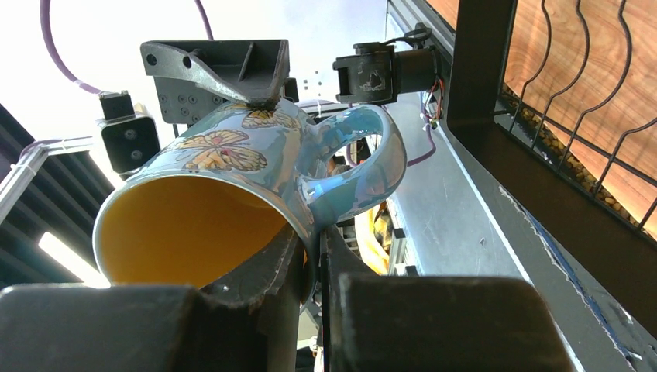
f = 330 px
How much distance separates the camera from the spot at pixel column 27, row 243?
around 2159 mm
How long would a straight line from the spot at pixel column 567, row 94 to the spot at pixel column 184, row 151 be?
around 296 mm
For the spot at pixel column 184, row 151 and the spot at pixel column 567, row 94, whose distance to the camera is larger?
the spot at pixel column 567, row 94
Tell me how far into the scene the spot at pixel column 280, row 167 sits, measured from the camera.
around 130 mm
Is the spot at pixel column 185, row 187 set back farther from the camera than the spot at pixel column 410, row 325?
yes
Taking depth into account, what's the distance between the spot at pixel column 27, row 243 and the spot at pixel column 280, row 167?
around 2833 mm
